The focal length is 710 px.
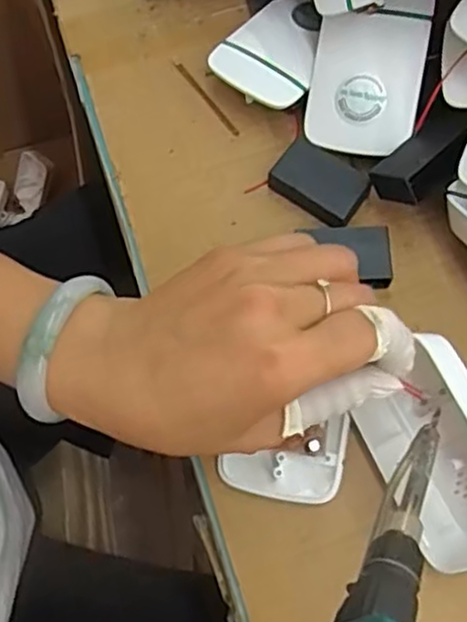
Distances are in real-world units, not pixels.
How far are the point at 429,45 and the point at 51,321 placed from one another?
0.24m

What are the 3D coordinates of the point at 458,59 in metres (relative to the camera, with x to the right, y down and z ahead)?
(0.115, -0.128, 0.345)

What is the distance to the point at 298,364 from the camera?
0.25 meters

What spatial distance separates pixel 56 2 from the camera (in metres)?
0.43

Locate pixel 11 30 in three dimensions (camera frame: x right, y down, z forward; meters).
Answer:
(-0.320, -0.404, 0.999)

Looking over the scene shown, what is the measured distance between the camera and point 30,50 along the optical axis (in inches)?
41.09

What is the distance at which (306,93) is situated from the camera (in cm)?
37.5

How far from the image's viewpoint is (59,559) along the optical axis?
1.820ft

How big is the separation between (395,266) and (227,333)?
143mm

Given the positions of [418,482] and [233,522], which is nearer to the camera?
[418,482]

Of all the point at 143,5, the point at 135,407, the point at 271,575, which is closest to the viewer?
the point at 135,407

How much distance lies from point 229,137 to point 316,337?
177 millimetres

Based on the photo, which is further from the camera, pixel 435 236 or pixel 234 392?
pixel 435 236

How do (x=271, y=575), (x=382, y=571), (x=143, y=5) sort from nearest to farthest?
(x=382, y=571) → (x=271, y=575) → (x=143, y=5)

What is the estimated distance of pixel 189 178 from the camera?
0.39 meters

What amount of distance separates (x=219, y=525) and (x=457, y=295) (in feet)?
0.54

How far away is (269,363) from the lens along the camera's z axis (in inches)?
9.87

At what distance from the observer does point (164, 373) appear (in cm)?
26.9

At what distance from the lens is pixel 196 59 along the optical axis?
0.41 metres

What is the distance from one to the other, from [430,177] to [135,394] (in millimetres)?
177

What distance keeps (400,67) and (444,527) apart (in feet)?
0.76

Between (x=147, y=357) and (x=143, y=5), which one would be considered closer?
(x=147, y=357)

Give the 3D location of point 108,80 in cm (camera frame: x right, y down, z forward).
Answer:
(-7.5, -13.7, 41.3)
